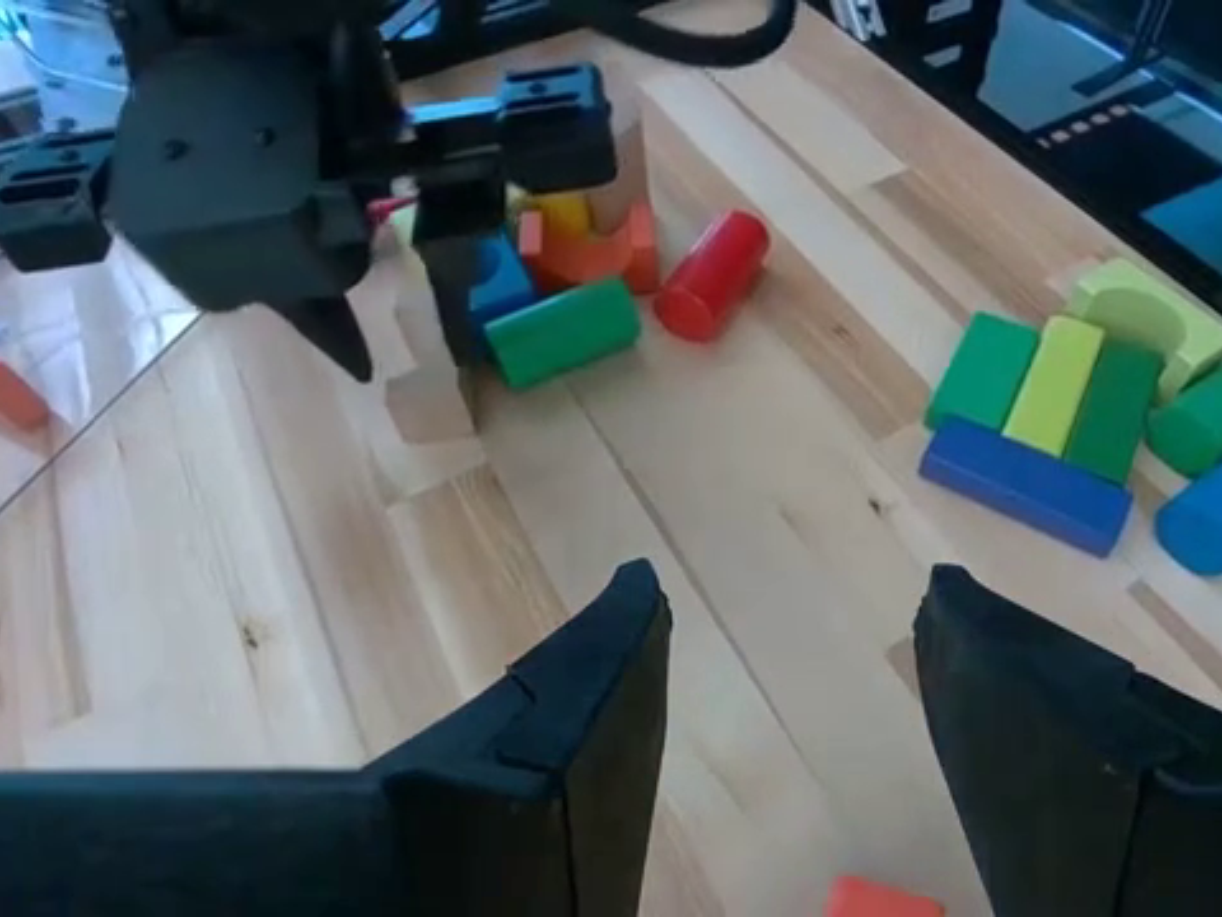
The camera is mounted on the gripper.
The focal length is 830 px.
How wide is the red cylinder at 709,284, so I know how far to open the claw? A rough figure will do. Say it as you would aloud.
thirty millimetres
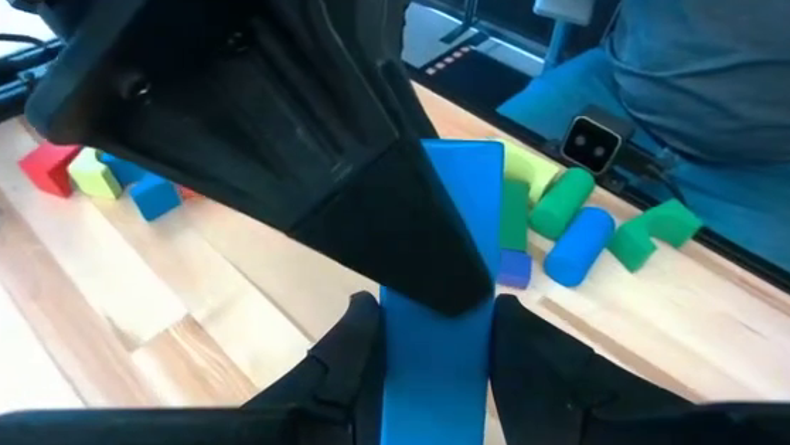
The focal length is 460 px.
How wide is the green cylinder, so I know how far to open the claw? A rough figure will do. Say it as you would aloud.
twenty-seven millimetres
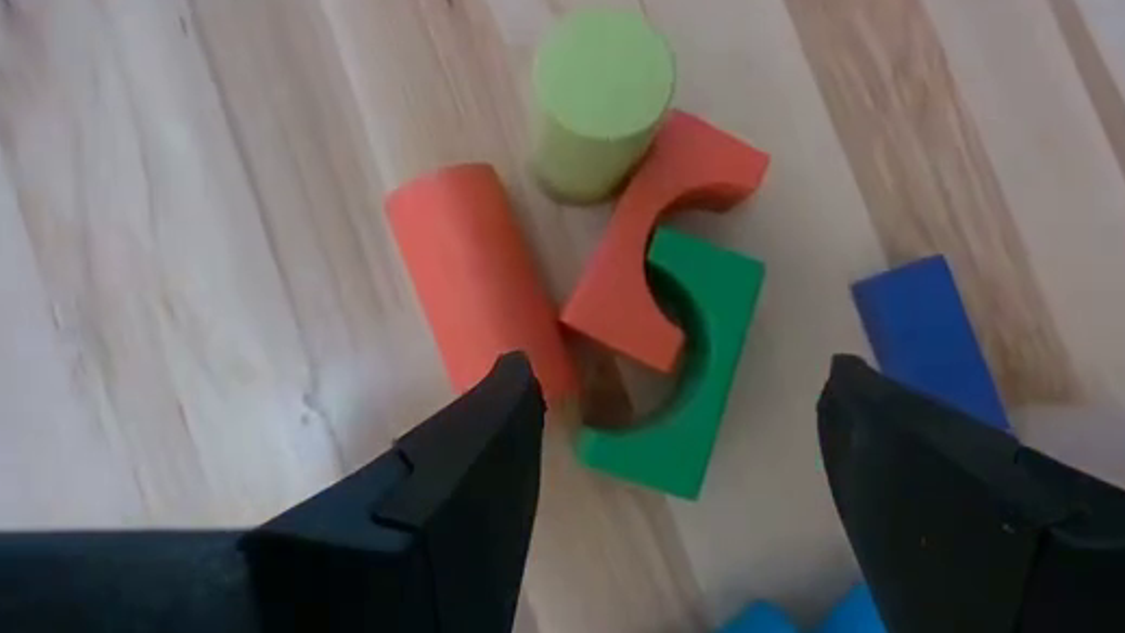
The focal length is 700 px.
How wide is the light green cylinder, so I know how far to open the claw? A rough figure will do. Say it as you would aloud.
twenty-six millimetres
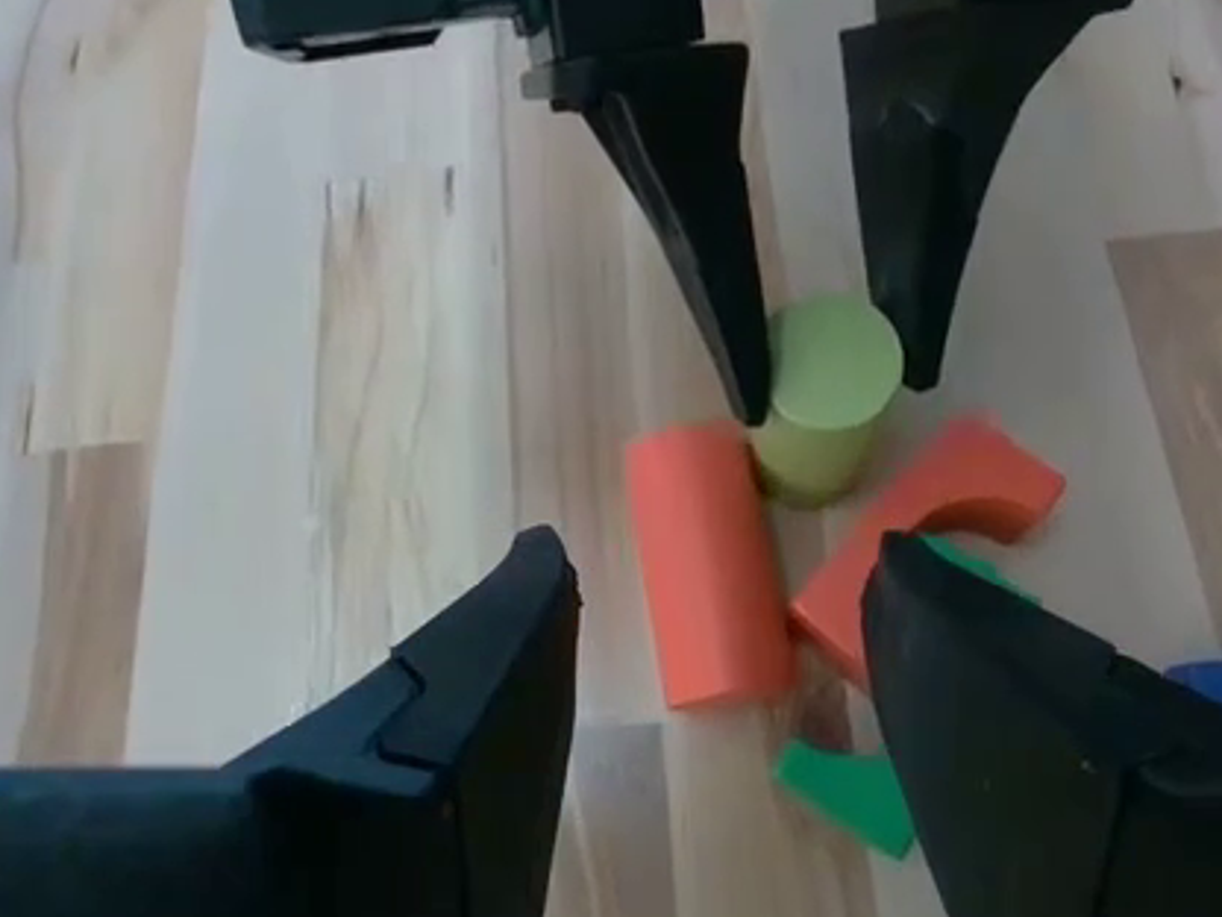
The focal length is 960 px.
How wide is the orange cylinder at 700,536, so I know how far to open the claw? A rough figure will do. Say it as you would aloud.
thirty millimetres
